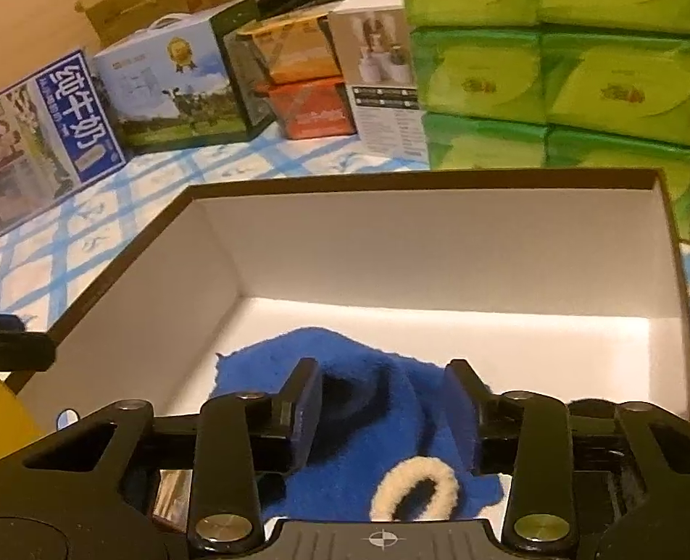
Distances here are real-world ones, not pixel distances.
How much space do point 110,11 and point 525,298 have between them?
1348mm

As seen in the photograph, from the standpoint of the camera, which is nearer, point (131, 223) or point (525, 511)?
point (525, 511)

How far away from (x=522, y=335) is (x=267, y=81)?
1.703 feet

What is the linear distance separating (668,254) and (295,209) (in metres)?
0.247

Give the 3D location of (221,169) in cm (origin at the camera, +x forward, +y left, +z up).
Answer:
(73.2, 17.3, 15.1)

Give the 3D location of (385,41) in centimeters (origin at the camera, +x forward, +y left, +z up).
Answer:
(51.5, -3.9, 24.2)

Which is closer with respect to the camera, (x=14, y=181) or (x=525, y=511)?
(x=525, y=511)

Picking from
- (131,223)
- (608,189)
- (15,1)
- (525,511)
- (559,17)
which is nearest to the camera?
(525,511)

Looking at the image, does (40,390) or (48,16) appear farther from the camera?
(48,16)

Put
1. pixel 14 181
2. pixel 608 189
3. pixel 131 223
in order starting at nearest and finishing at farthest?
pixel 608 189 < pixel 131 223 < pixel 14 181

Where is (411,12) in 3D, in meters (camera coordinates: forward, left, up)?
(0.438, -0.057, 0.237)

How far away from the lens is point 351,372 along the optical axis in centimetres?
28.5

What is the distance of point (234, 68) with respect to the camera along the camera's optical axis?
734 mm

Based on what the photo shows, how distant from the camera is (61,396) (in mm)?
306

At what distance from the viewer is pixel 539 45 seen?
0.375m

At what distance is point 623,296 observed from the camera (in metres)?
0.321

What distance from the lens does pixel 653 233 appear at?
27.4 centimetres

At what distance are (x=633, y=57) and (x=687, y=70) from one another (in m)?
0.043

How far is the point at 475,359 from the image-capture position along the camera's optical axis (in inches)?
13.80

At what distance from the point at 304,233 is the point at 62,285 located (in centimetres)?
38.0

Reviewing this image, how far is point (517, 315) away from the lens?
36.7 centimetres

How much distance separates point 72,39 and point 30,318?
1141 millimetres

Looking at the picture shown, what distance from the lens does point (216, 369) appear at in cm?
41.1
